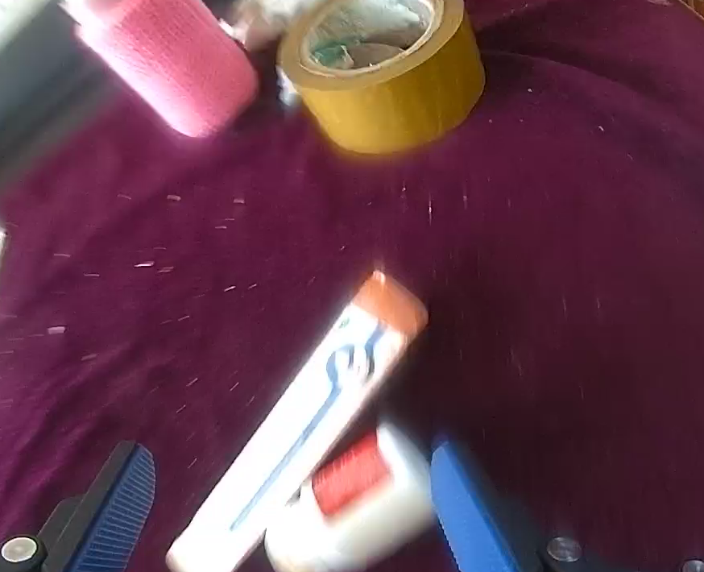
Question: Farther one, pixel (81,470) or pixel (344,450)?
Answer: pixel (81,470)

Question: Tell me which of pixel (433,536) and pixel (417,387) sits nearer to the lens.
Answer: pixel (433,536)

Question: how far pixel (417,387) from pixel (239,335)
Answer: 9.5 centimetres

